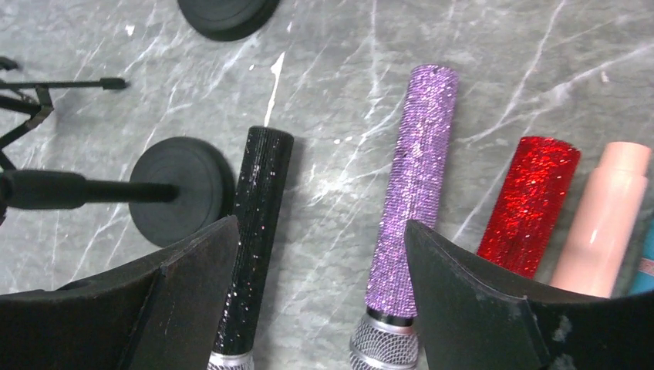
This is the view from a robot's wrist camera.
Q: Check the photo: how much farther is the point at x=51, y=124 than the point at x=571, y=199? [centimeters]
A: 12.4 cm
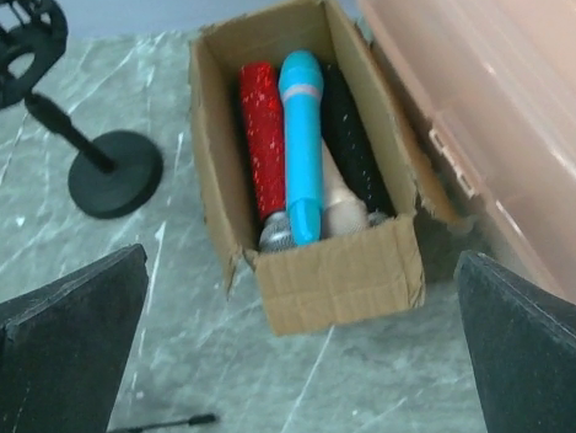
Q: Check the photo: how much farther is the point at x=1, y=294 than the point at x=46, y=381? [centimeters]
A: 49.2 cm
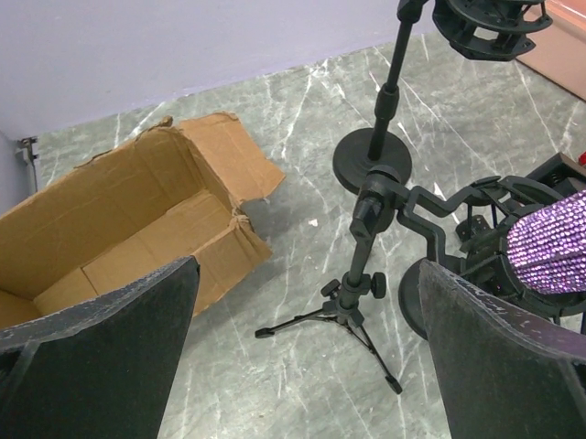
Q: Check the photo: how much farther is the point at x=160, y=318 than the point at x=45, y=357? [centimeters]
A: 4.7 cm
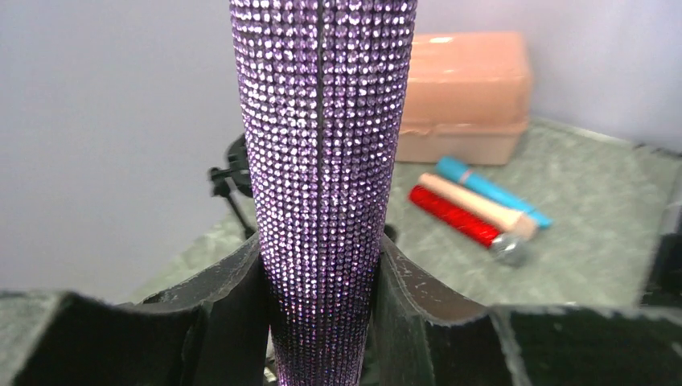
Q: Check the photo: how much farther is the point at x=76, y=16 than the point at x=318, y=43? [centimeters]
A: 39.2 cm
